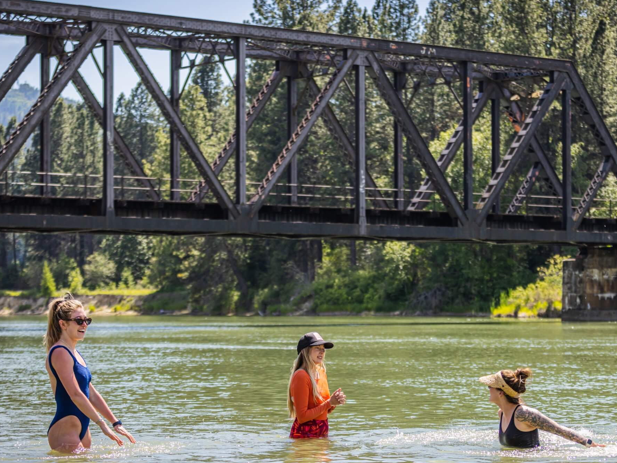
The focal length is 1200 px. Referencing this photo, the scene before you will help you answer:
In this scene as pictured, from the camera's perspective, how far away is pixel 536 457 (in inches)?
490

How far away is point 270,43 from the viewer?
190 feet

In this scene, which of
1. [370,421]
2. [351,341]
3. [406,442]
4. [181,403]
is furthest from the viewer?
[351,341]

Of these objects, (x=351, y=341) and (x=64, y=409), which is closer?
(x=64, y=409)

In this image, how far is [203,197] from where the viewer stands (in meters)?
46.5

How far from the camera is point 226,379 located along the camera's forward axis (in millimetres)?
24317

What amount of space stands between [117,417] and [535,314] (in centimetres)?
5603

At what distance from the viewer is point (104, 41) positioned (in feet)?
139

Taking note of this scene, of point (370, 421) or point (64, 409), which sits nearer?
point (64, 409)

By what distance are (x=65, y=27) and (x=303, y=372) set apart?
108 feet

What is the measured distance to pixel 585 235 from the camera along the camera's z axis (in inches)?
2179

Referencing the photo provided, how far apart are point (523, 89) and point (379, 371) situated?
3326 cm

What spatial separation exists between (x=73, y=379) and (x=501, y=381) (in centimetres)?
430

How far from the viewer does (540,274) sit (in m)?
77.2

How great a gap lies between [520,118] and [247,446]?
4594 centimetres

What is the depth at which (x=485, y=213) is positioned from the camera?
50.5 meters

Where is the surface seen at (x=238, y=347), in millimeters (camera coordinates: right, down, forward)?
(-2247, 3729, 38647)

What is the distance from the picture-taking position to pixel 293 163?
5287 cm

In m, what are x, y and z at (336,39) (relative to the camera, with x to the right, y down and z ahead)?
(1.07, -7.40, 46.23)

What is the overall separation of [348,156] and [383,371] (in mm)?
27559

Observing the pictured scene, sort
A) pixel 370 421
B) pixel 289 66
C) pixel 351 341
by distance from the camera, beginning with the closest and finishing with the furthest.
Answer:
pixel 370 421, pixel 351 341, pixel 289 66

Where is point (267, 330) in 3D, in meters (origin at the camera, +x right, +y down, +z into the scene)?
(-1.94, 4.72, 57.68)

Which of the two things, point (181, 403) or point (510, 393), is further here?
point (181, 403)
